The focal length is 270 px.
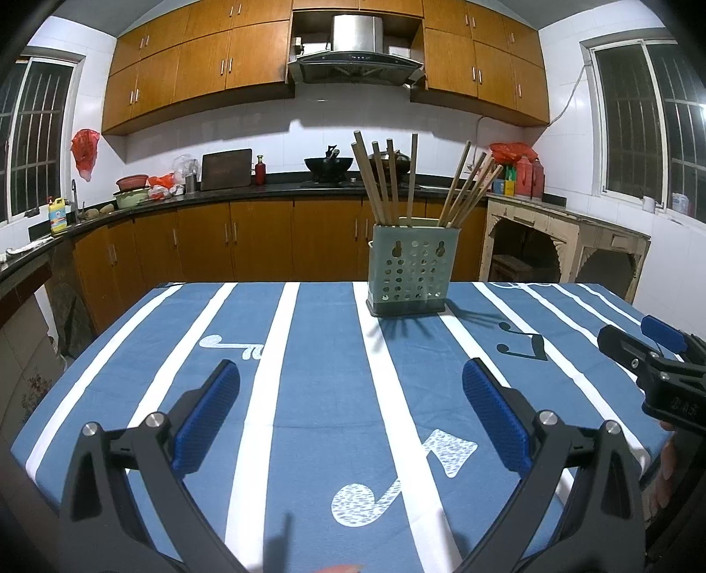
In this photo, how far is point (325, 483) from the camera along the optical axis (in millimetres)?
170

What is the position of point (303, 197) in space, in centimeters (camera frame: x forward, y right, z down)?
(142.7, -27.0, -49.7)

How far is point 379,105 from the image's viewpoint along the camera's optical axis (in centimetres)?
171.7

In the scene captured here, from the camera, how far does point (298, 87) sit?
161.4 cm

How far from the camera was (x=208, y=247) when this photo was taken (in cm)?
147.9

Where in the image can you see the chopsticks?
(393, 190)

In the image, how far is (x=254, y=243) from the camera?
1.50 meters

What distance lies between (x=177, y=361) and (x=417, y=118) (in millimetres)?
2172

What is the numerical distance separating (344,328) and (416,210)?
1283 mm

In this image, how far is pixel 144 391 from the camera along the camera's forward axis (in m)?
0.23

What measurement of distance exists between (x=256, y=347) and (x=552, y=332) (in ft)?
1.54

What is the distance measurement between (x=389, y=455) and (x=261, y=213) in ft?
4.81

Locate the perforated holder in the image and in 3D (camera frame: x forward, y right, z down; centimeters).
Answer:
[411, 276], at (40.2, 8.9, -1.7)

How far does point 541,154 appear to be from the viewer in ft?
5.47

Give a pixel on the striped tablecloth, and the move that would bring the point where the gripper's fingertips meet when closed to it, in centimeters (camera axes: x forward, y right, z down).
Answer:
(309,353), offset (20.0, -5.3, 4.8)

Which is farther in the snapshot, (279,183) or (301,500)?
(279,183)

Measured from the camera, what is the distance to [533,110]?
55.65 inches

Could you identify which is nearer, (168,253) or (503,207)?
(503,207)

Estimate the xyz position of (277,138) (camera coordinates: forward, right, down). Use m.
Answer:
(1.760, -0.559, -1.117)

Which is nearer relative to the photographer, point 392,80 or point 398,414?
point 398,414
